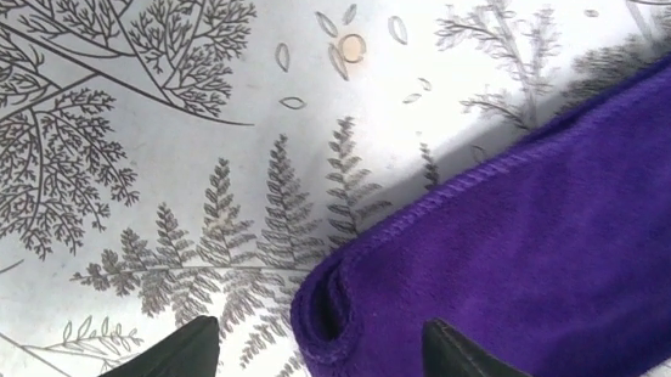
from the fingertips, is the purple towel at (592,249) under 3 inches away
No.
